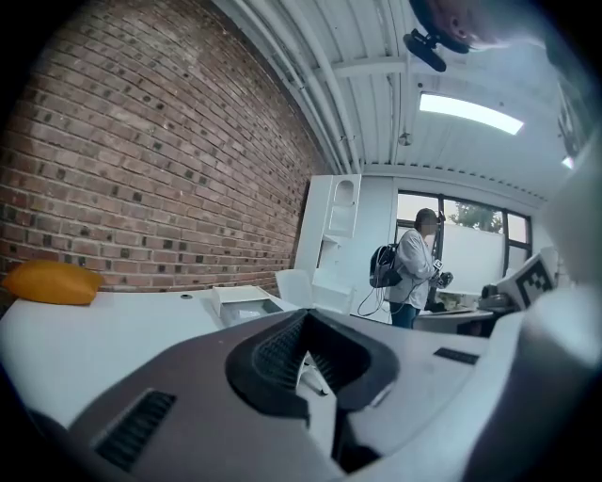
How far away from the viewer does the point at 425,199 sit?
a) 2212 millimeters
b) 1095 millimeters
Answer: a)
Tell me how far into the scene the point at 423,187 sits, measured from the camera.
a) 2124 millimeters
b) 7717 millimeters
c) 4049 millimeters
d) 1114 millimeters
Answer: a)
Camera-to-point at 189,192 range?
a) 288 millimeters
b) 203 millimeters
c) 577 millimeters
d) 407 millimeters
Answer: c)
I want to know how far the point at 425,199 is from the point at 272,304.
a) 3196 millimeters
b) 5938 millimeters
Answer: a)
